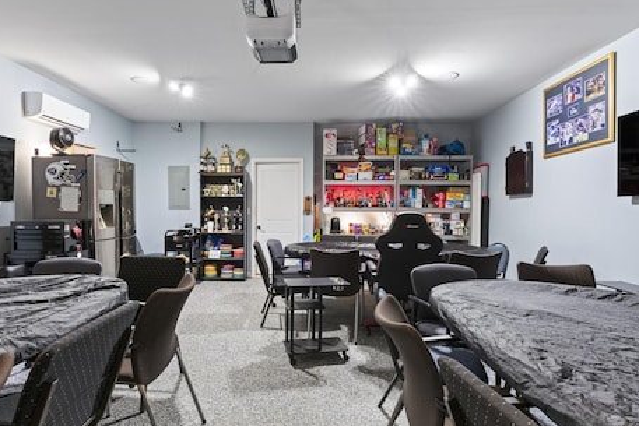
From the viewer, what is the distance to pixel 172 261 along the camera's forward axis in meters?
2.68

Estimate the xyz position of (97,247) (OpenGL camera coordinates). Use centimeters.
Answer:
(-262, -40, -400)

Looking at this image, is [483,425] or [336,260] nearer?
[483,425]

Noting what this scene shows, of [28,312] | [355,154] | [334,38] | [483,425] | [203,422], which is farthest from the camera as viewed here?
[355,154]

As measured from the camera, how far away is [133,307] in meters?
1.37

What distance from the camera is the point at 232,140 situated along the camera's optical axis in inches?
245

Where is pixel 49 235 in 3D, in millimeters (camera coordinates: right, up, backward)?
(-2766, -220, -3450)

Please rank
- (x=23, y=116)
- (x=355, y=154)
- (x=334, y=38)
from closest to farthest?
1. (x=334, y=38)
2. (x=23, y=116)
3. (x=355, y=154)

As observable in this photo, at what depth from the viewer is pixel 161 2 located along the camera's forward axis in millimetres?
2351

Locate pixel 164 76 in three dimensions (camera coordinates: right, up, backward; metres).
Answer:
(-1.78, 1.57, -3.80)

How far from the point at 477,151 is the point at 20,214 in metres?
6.61

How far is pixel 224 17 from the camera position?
8.51ft

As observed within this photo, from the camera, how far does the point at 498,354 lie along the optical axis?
1285mm

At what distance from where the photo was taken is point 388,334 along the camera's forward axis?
1.40 meters

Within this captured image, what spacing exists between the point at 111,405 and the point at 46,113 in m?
3.17

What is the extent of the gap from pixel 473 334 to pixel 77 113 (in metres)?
4.84

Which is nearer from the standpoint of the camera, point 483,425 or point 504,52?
point 483,425

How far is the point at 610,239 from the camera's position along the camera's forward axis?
3215 millimetres

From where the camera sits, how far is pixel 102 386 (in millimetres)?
1341

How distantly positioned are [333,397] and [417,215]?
167cm

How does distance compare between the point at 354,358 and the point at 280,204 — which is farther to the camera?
the point at 280,204

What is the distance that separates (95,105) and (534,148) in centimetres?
594

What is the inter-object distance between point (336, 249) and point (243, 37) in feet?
7.79
